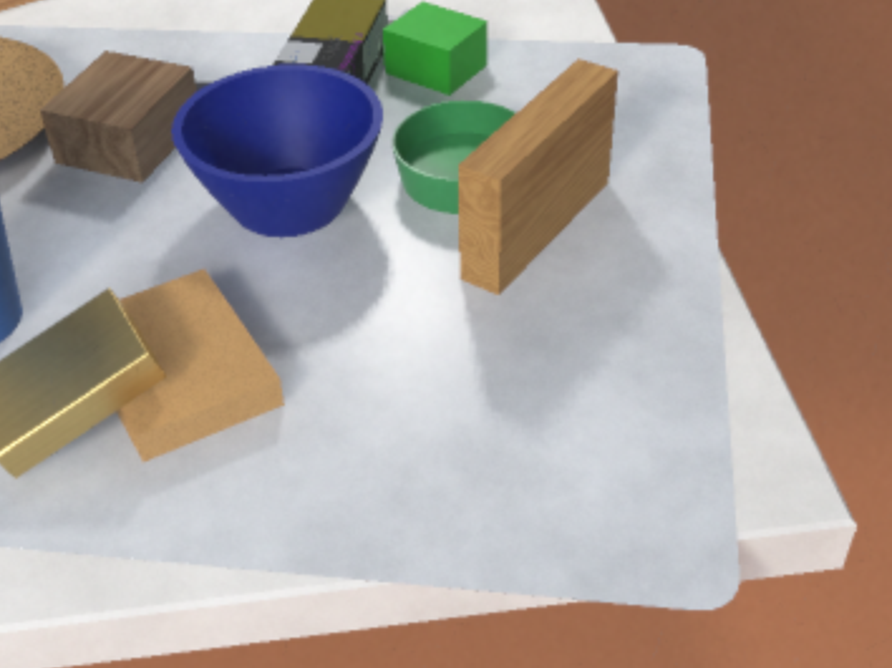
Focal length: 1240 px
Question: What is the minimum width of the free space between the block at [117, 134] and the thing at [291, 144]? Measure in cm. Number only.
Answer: 3.2

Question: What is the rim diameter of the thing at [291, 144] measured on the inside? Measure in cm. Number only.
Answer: 9.0

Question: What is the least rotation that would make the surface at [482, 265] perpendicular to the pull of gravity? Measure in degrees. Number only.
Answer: 90

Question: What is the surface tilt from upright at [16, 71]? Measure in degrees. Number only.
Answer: 67

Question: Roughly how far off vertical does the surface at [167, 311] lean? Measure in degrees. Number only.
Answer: 90

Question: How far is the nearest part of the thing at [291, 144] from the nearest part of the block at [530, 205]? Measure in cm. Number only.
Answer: 5.4

